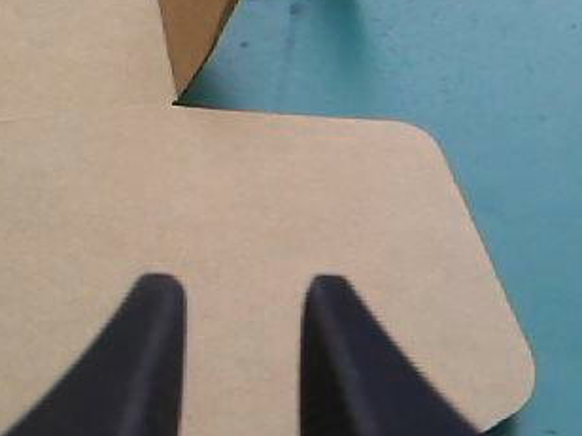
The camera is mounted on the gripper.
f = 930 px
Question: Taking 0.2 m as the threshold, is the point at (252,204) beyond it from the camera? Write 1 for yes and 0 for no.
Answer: 1

